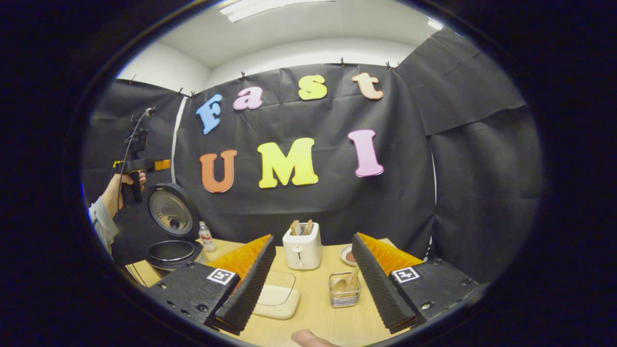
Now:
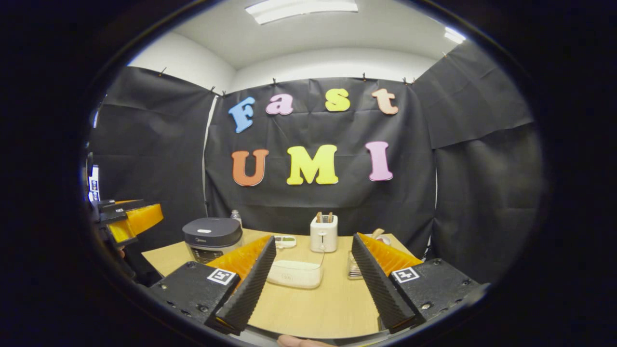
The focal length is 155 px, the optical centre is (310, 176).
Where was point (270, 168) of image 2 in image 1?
[240, 171]
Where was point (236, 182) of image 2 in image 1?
[206, 189]
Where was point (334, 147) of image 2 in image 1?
[311, 141]
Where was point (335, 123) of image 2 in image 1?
[311, 112]
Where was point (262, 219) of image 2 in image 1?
[236, 229]
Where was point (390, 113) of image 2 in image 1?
[375, 98]
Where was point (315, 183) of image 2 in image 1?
[291, 184]
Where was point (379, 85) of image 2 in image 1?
[359, 69]
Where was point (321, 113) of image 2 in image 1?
[294, 103]
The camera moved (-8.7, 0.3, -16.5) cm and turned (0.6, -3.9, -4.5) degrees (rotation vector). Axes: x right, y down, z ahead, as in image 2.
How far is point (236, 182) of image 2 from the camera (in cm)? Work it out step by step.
Same point in image 1: (206, 189)
Lens distortion: too large to triangulate
Depth ≈ 109.6 cm
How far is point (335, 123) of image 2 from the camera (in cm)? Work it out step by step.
Same point in image 1: (311, 112)
Lens distortion: too large to triangulate
Depth ≈ 108.1 cm
